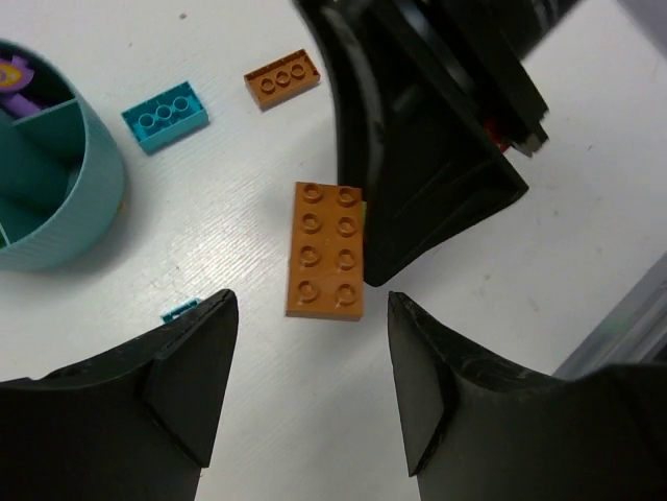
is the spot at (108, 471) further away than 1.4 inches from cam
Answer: yes
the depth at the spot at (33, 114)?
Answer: 10.2 inches
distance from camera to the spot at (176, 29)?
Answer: 15.0 inches
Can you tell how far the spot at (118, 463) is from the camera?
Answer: 2.7 inches
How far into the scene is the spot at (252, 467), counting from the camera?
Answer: 13.1 inches
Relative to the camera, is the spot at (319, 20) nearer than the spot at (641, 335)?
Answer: yes
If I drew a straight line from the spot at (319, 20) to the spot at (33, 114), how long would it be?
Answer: 8.3 inches
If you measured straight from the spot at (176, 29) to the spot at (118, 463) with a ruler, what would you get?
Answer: 16.2 inches
